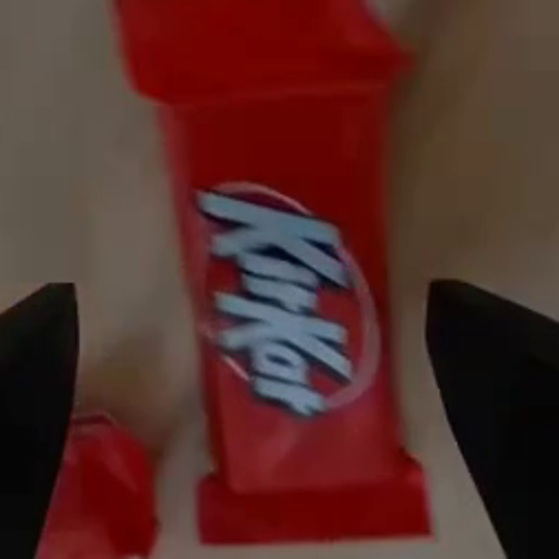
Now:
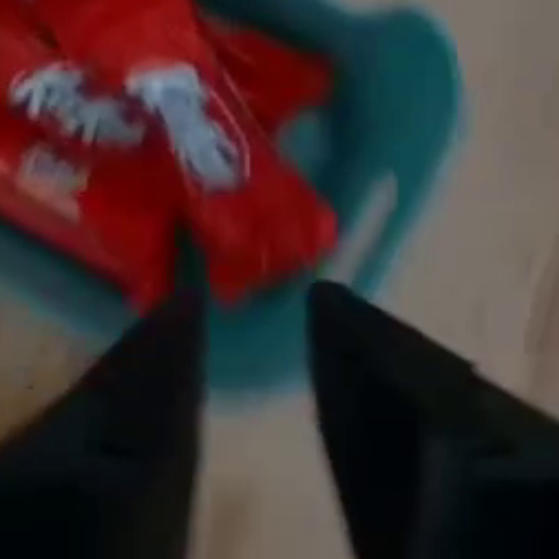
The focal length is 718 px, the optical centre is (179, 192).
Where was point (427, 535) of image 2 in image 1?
on the gripper
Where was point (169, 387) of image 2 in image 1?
on the gripper
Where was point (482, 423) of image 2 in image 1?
on the gripper
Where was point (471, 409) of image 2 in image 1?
on the gripper
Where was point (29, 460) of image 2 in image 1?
on the gripper
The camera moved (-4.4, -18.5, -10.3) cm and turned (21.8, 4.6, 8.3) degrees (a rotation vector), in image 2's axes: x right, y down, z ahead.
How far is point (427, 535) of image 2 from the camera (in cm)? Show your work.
Same point in image 1: it moves with the camera, so can't triangulate
Depth ≈ 6.4 cm
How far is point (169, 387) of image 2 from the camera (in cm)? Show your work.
Same point in image 1: it moves with the camera, so can't triangulate
Depth ≈ 7.2 cm
